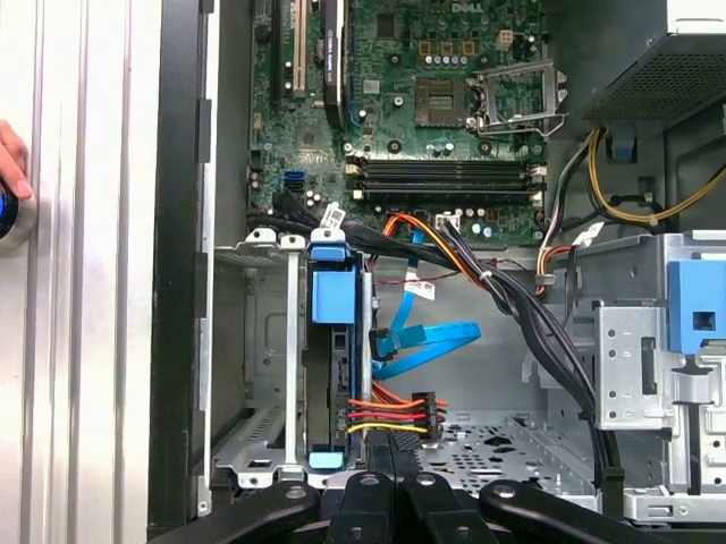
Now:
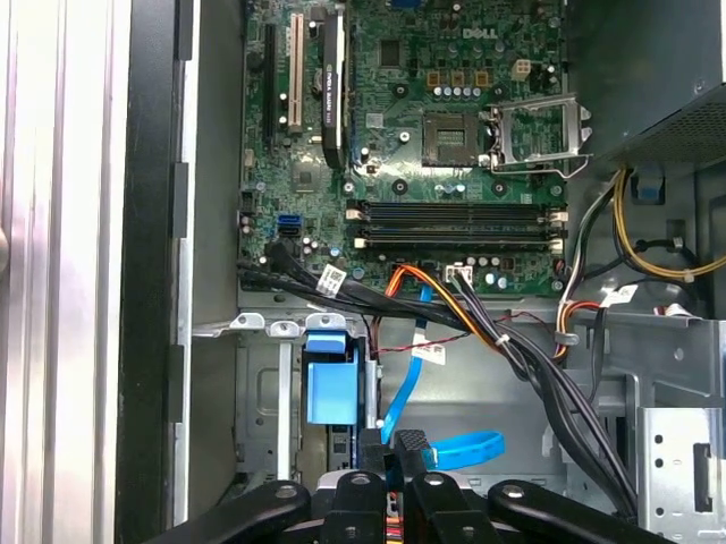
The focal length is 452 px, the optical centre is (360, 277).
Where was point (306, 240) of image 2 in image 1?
[309, 194]
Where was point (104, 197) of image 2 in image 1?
[124, 159]
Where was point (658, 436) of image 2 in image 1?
[611, 331]
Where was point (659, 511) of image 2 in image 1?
[612, 394]
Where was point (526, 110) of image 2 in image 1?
[509, 76]
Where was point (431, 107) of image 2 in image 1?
[423, 74]
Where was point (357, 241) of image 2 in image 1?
[356, 193]
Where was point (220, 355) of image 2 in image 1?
[233, 295]
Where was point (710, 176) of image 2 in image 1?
[678, 134]
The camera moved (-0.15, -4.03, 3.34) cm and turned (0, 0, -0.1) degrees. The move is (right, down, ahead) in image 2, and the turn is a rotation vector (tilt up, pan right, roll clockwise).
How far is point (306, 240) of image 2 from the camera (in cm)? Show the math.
Match in image 1: (309, 194)
Lens distortion: small
With the camera's turn undone = (309, 194) rotated by (0, 0, 0.1) degrees = (309, 194)
Shift in y = 194 − 240 = -46 px
Pixels from centre = 194 − 277 = -83 px
Depth = (focal length × move down − pixels from centre × move ahead) / shift = (452 × (-4.03) − (-83) × 3.34) / (-46) = (-1821.56 − (-277.22)) / (-46) = -1544.34 / (-46) = 33.6 cm
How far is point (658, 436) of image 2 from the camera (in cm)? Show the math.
Match in image 1: (611, 331)
Lens distortion: small
With the camera's turn undone = (611, 331) rotated by (0, 0, 0.1) degrees = (611, 331)
Shift in y = 331 − 436 = -105 px
Pixels from centre = 331 − 277 = 54 px
Depth = (focal length × move down − pixels from centre × move ahead) / shift = (452 × (-4.03) − 54 × 3.34) / (-105) = (-1821.56 − 180.36) / (-105) = -2001.92 / (-105) = 19.1 cm
